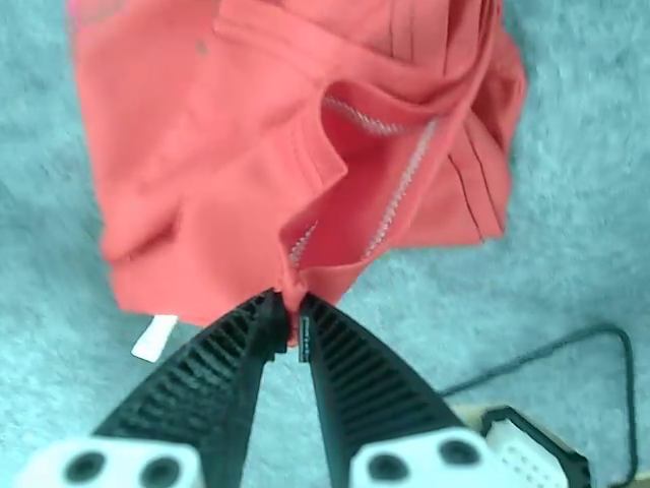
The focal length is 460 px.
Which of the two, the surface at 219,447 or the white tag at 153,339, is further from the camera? the white tag at 153,339
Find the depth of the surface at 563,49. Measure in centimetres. roughly 18.3 cm
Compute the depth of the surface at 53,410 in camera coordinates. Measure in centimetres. roughly 29.5 cm
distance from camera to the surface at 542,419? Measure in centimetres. roughly 26.8 cm
